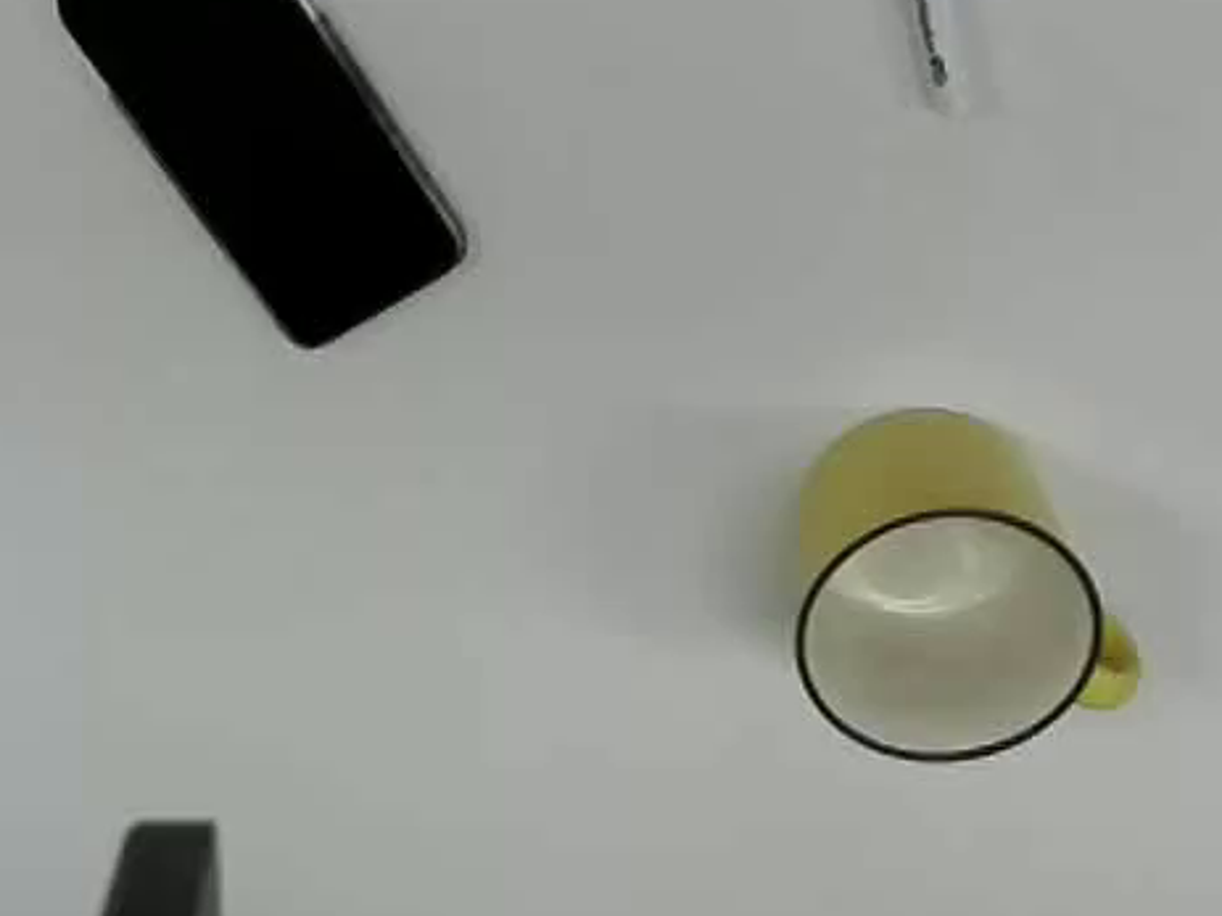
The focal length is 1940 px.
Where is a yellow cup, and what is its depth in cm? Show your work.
Location: (959, 640)
Endpoints: (839, 437), (1015, 744)
Size in the image = √((1015 - 839)² + (744 - 437)²) = 354 px
Actual size ≈ 12.1 cm
Depth = focal length · actual size / size in the image = 1940 · 12.1 / 354 = 66.3 cm
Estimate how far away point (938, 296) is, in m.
0.653
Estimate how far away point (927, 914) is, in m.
0.800
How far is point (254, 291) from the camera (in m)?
0.674
